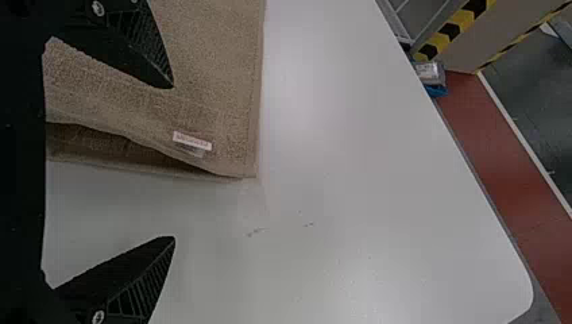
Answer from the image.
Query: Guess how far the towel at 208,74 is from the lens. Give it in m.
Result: 0.278 m.
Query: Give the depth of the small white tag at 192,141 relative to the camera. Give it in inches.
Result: 9.3 in.
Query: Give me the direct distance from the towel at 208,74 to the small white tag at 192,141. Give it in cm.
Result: 7.9 cm.
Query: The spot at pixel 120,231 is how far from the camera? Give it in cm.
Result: 19.3 cm.
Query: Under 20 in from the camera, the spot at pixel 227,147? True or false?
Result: True.
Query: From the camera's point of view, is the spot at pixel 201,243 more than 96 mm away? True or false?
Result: True.
